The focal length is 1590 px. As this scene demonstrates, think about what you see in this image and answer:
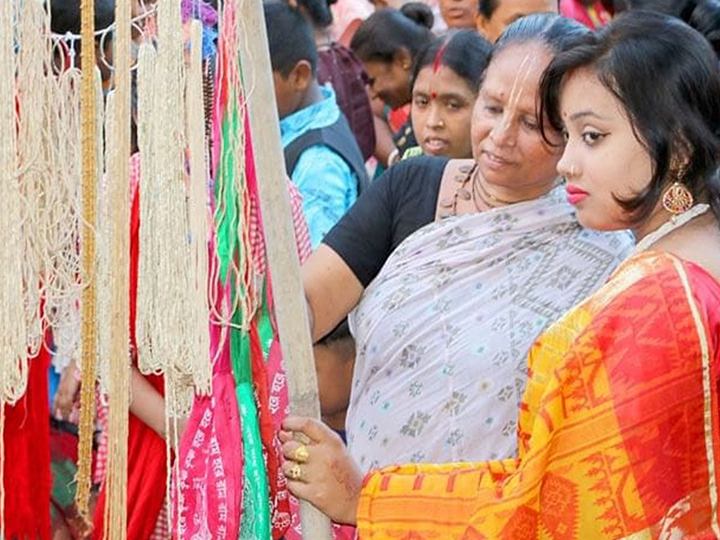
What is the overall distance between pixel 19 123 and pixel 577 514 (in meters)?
0.96

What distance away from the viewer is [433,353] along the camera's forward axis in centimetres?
252

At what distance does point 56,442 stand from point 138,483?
457 mm

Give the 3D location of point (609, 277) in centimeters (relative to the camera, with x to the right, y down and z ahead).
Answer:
(35, 1, 227)

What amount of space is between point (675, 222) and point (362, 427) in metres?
0.71

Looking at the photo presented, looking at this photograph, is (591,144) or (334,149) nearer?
(591,144)

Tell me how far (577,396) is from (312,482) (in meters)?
0.39

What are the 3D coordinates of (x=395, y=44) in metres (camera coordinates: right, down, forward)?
(0.11, -0.73, 5.13)

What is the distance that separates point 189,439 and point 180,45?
71cm

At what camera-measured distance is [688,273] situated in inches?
82.0

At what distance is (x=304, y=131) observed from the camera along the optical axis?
11.8ft

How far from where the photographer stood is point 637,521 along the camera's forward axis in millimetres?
2072

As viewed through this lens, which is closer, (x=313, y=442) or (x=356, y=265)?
(x=313, y=442)

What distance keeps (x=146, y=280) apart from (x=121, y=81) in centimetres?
30

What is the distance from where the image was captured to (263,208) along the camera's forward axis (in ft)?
6.97

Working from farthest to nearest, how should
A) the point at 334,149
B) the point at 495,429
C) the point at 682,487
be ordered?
the point at 334,149
the point at 495,429
the point at 682,487

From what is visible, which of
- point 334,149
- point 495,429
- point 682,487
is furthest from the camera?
point 334,149

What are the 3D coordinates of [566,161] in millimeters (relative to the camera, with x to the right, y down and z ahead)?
(284, -149, 2193)

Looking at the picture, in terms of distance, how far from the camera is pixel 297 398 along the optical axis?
85.4 inches

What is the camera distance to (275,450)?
2.56 metres

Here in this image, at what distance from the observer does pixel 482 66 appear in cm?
338

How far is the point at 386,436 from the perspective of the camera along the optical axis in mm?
2576

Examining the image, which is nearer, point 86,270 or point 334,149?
point 86,270
